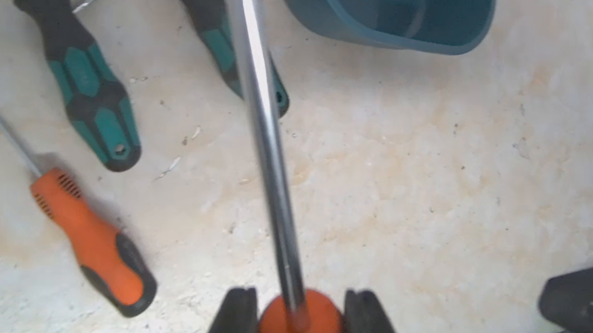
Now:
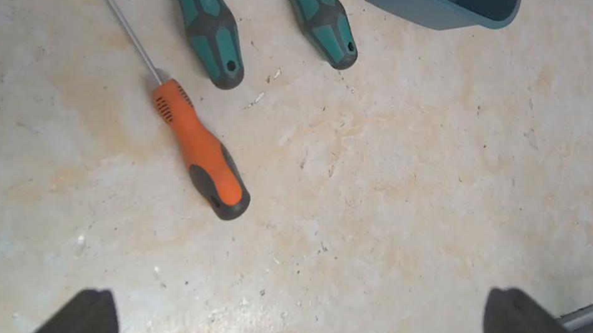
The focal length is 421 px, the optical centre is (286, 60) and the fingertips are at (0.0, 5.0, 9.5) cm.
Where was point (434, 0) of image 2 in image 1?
[378, 39]
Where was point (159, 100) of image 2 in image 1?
[38, 195]
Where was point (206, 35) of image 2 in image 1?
[84, 119]
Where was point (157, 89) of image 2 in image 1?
[35, 183]
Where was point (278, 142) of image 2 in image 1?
[200, 210]
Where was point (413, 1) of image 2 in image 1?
[357, 38]
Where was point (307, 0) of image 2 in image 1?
[221, 51]
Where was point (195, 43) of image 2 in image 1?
[76, 126]
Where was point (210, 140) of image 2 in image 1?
[103, 233]
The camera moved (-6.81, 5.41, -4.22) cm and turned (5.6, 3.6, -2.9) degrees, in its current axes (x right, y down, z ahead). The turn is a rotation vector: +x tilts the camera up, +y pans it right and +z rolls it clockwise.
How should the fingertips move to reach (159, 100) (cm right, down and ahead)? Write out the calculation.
Match in image 1: (38, 195)
Lens distortion: small
With the camera's turn undone = (38, 195) rotated by (-5.6, -3.6, 2.9) degrees = (-17, 234)
Parallax in x = -17 - 159 = -176 px
Pixels from centre = -17 - 286 = -303 px
Depth = (focal length · move right - pixels from centre · move ahead) / parallax = (421 · (-6.81) - (-303) · (-4.22)) / (-176) = (-2867.01 - 1278.66) / (-176) = -4145.67 / (-176) = 23.6 cm
Right of the camera = (x - centre x) · depth / focal length = (159 - 286) · 23.6 / 421 = -7.1 cm
Down from the camera = (y - centre y) · depth / focal length = (100 - 60) · 23.6 / 421 = 2.2 cm
From the fingertips = (right, down, depth) - fingertips = (-7.1, 2.2, 23.6) - (0.0, 5.0, 9.5) = (-7.1, -2.8, 14.1) cm
Would the fingertips close on that exact spot? no
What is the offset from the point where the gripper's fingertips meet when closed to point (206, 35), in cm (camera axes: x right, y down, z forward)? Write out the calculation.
Match in image 1: (84, 119)
Lens distortion: small
With the camera's turn undone = (84, 119) rotated by (-5.6, -3.6, 2.9) degrees = (42, 153)
Parallax in x = 42 - 206 = -164 px
Pixels from centre = 42 - 286 = -244 px
Depth = (focal length · move right - pixels from centre · move ahead) / parallax = (421 · (-6.81) - (-244) · (-4.22)) / (-164) = (-2867.01 - 1029.68) / (-164) = -3896.69 / (-164) = 23.8 cm
Right of the camera = (x - centre x) · depth / focal length = (206 - 286) · 23.8 / 421 = -4.5 cm
Down from the camera = (y - centre y) · depth / focal length = (35 - 60) · 23.8 / 421 = -1.4 cm
From the fingertips = (right, down, depth) - fingertips = (-4.5, -1.4, 23.8) - (0.0, 5.0, 9.5) = (-4.5, -6.4, 14.3) cm
Would the fingertips close on that exact spot? no
